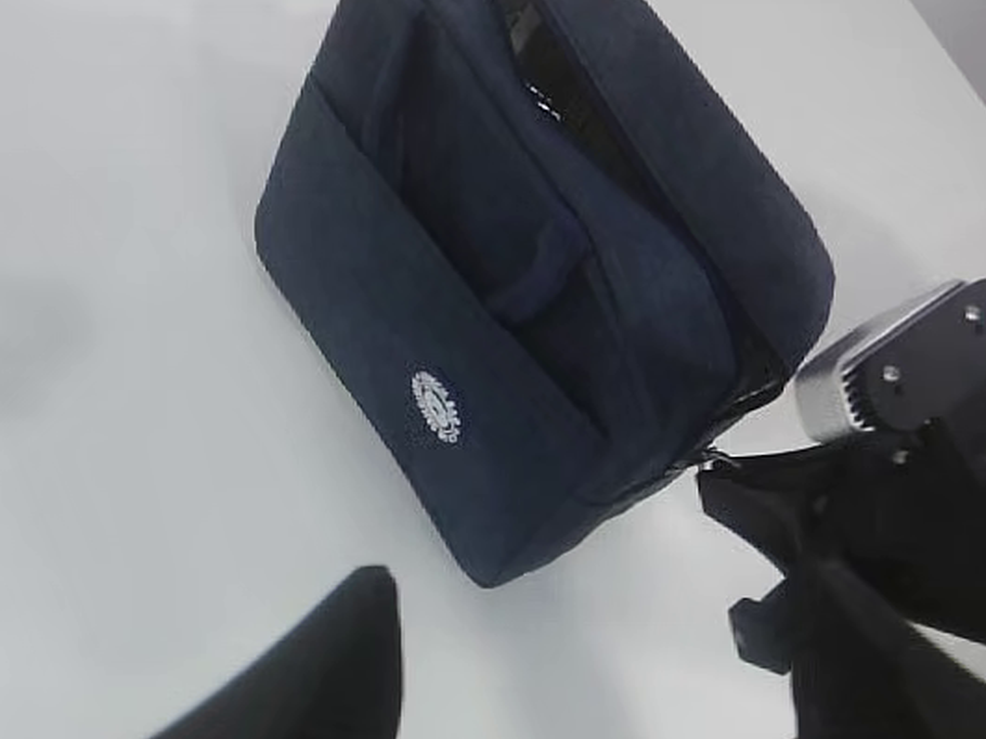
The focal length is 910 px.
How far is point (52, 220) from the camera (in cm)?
42.7
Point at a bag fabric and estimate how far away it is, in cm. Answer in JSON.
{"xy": [543, 257], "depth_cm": 29.9}
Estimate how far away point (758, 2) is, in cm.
74.6
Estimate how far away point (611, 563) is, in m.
0.46
